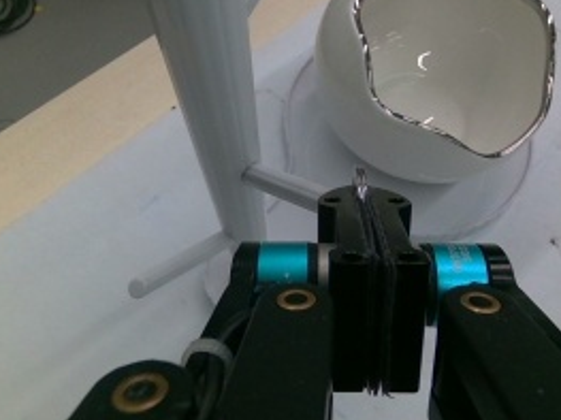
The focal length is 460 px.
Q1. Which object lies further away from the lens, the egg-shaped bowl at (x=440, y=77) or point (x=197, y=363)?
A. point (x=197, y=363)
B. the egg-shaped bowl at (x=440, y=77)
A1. B

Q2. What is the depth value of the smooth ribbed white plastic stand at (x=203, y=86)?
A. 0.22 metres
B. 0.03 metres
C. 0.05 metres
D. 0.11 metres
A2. D

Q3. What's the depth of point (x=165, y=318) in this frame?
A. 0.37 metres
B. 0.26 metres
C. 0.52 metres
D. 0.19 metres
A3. B

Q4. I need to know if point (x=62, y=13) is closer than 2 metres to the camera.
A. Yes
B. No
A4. A

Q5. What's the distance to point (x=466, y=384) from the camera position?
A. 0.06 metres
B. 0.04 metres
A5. A

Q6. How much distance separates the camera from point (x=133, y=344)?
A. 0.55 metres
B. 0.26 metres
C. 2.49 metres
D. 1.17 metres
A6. B

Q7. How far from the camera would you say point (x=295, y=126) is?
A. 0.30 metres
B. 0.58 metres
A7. A

